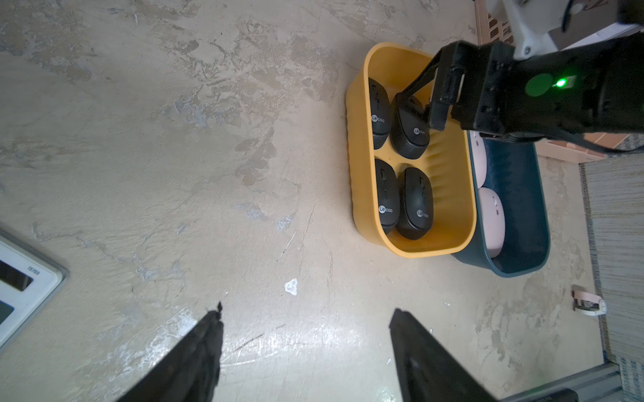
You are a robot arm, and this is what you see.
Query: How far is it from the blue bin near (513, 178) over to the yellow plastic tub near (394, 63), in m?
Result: approximately 0.286 metres
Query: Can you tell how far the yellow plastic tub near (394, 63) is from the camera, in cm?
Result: approximately 30.9 centimetres
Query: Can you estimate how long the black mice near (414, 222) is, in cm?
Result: approximately 9.3 centimetres
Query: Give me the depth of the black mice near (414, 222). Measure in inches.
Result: approximately 11.6 inches
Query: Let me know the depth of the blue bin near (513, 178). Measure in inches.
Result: approximately 15.3 inches
